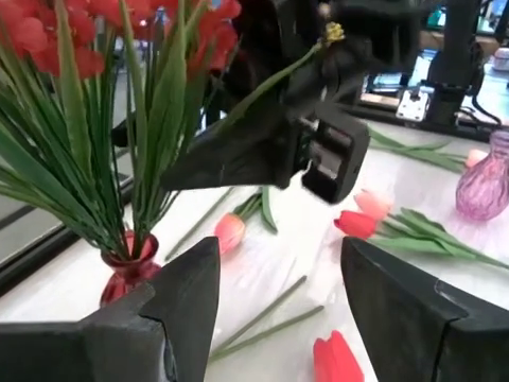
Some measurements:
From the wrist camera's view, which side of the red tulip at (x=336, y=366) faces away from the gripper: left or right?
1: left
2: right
2
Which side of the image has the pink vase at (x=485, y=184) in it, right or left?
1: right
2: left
1
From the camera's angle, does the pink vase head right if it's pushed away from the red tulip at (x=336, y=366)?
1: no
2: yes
2
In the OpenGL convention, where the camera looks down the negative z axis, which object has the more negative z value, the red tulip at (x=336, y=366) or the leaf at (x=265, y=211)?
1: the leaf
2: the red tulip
1
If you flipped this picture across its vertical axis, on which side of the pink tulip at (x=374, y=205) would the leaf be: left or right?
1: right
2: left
1
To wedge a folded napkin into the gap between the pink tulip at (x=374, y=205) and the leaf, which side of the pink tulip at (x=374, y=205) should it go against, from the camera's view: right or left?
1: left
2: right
1
